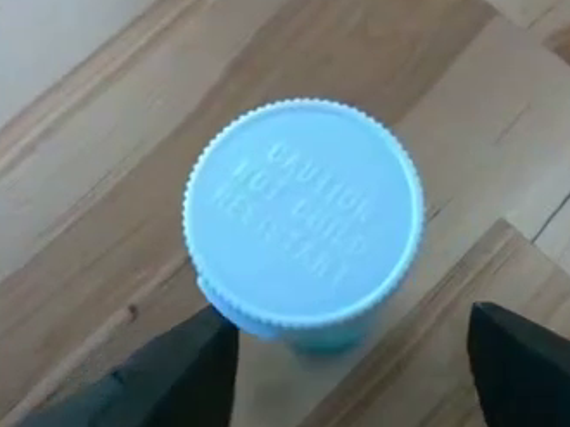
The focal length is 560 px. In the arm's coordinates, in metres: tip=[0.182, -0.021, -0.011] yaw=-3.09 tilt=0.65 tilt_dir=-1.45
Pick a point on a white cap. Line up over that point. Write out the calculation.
White cap: at (301, 225)
Where the gripper would land: (364, 328)
Gap right in the picture ≈ -0.009 m
Gap up in the picture ≈ 0.003 m
Picture right, in the arm's axes = (cos(yaw), sin(yaw)) = (cos(-3.09), sin(-3.09)) = (-0.999, -0.052)
Picture up, in the arm's axes = (-sin(yaw), cos(yaw)) = (0.052, -0.999)
Move = gap right · picture right + gap up · picture up = -0.009 · (-0.999, -0.052) + 0.003 · (0.052, -0.999) = (0.009, -0.003) m
Target = tip + move = (0.182, -0.021) + (0.009, -0.003) = (0.191, -0.024) m
Distance to move = √(0.009² + (-0.003)²) = 0.009 m
Lined up to begin with (within 0.02 m)? 0.009 < 0.02, so yes
